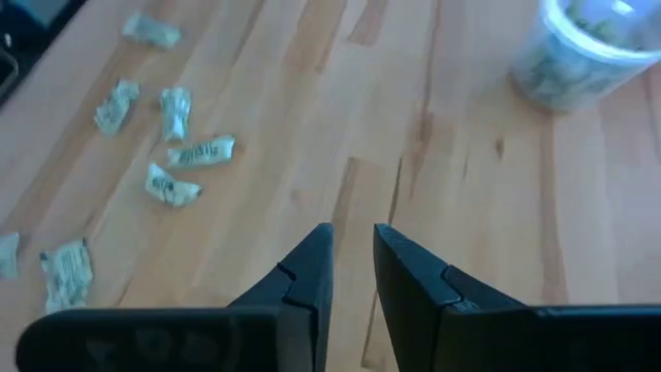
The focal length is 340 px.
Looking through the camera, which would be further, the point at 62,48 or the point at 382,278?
the point at 62,48

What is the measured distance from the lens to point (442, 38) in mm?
348

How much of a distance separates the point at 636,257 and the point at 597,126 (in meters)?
0.121

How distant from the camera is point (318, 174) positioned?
0.928ft

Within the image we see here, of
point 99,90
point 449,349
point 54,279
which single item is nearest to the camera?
point 449,349

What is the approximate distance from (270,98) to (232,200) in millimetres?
104

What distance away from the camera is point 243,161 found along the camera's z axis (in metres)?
0.286

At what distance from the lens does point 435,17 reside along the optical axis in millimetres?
361

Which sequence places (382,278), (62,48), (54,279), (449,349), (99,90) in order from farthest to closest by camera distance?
(62,48)
(99,90)
(54,279)
(382,278)
(449,349)

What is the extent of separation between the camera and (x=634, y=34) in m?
0.283

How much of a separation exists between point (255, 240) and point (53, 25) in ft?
1.054

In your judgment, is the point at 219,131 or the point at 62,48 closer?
the point at 219,131

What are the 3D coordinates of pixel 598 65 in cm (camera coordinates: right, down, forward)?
(19.8, -8.7, 24.4)

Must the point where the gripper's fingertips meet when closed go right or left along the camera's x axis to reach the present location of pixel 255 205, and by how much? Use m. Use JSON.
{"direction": "left", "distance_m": 0.069}

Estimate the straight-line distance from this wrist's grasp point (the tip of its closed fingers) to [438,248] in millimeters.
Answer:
170

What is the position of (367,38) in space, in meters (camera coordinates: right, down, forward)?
(0.040, -0.150, 0.346)

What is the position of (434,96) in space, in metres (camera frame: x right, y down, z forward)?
(0.100, -0.082, 0.317)

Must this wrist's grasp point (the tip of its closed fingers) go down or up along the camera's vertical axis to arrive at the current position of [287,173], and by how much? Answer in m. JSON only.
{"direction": "up", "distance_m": 0.028}

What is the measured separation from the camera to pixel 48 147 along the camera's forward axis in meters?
0.288

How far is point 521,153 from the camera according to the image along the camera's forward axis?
0.294 m

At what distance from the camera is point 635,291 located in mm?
247

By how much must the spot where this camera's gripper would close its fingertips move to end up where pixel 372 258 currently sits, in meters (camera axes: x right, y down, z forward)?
(0.023, 0.038, 0.145)

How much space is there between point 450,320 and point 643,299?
11.30 inches

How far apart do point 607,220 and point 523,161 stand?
7.8cm

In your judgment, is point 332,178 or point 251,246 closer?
point 251,246

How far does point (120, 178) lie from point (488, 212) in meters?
0.303

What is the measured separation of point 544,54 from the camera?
0.274 metres
